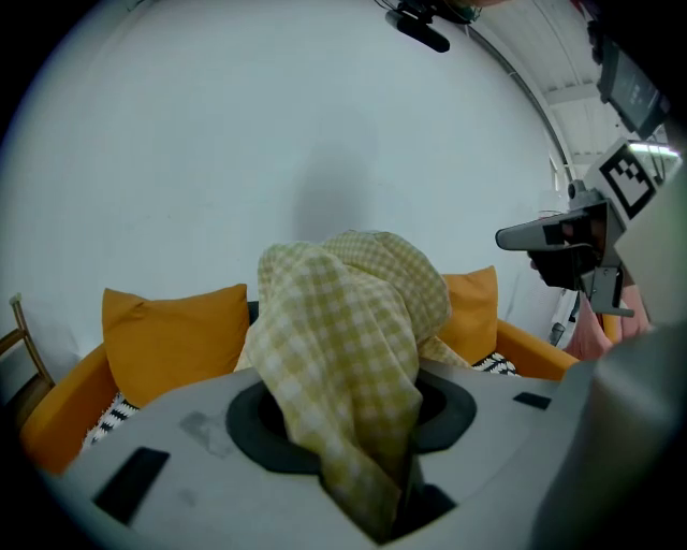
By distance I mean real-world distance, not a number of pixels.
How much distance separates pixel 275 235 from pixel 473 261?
0.867 meters

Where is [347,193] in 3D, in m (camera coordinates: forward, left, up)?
(0.438, -0.006, 0.231)

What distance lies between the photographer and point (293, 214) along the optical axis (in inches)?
16.03

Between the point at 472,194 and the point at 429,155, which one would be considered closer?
the point at 429,155

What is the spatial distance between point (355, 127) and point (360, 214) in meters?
0.280

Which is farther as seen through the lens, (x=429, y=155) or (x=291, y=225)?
(x=429, y=155)

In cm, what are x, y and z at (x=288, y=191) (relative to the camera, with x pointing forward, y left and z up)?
(38.8, 15.0, 21.7)

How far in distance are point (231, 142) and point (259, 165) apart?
0.112 meters

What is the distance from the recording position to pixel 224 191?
1.102 ft

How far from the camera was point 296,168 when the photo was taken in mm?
380

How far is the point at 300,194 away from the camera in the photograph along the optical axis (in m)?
0.400

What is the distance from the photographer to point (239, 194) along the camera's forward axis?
13.82 inches

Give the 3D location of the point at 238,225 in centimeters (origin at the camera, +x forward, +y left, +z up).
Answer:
(36.7, 27.5, 12.7)

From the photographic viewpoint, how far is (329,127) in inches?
14.69

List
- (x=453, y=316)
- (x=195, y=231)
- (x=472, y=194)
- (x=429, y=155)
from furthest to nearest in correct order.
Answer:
(x=472, y=194) > (x=429, y=155) > (x=453, y=316) > (x=195, y=231)

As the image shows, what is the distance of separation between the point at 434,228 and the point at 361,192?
1.046 ft

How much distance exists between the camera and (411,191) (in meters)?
0.499

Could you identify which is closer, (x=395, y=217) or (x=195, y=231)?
(x=195, y=231)

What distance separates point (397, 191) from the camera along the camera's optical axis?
1.588 ft

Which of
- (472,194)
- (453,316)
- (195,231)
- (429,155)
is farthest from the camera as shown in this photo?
(472,194)

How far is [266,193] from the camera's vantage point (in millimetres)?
373

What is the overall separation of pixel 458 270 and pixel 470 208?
0.292m

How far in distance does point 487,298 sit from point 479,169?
2.103 feet
